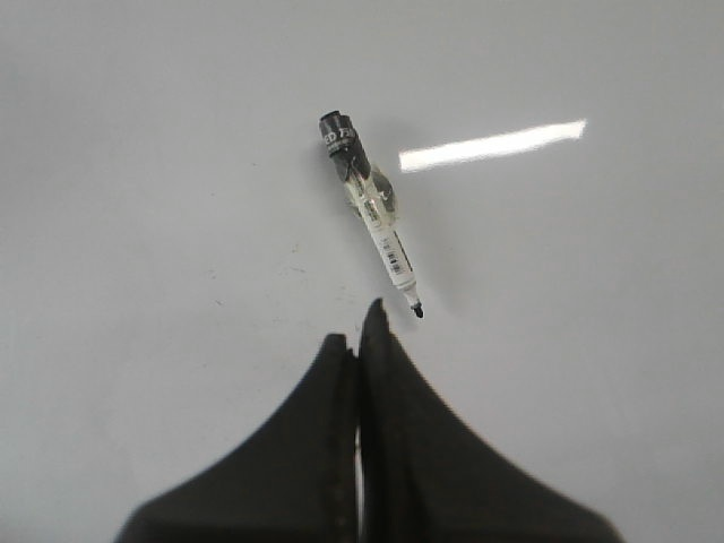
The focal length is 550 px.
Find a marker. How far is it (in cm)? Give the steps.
Location: (370, 195)
Edge pixels: (330, 113), (416, 285)
Size in pixels = sqrt((416 - 330)**2 + (285 - 113)**2) = 192 px
Actual size ~ 11.6 cm
Depth = focal length * actual size / size in pixels = 550 * 11.6 / 192 = 33.2 cm
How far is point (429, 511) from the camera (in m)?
0.059
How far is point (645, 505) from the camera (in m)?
0.373
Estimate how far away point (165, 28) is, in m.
0.348
